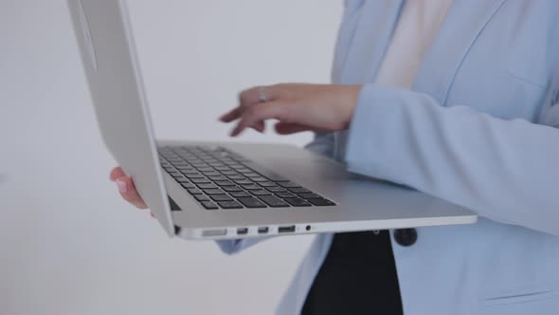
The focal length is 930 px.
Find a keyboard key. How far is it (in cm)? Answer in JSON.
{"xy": [265, 173], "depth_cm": 85.4}
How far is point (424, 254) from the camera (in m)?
0.802
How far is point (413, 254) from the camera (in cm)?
80.2
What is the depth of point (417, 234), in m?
0.804
